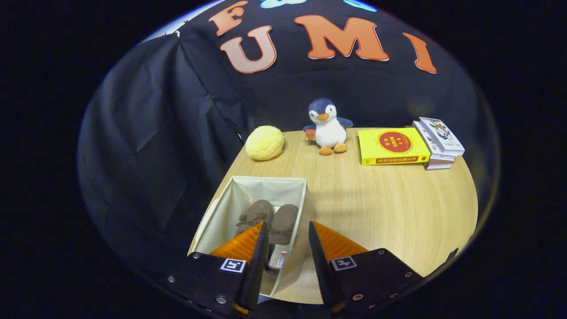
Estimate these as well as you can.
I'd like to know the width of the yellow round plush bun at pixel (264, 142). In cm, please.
15.2 centimeters or so.
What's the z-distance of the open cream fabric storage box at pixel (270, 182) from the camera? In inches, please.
About 12.3 inches.
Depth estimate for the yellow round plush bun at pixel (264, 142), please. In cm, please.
I'd estimate 54.0 centimeters.
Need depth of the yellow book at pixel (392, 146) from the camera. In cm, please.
42.1 centimeters or so.
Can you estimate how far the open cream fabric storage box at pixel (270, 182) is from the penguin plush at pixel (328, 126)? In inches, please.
Around 12.9 inches.
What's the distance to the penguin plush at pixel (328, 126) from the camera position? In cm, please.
Around 49.2 centimeters.
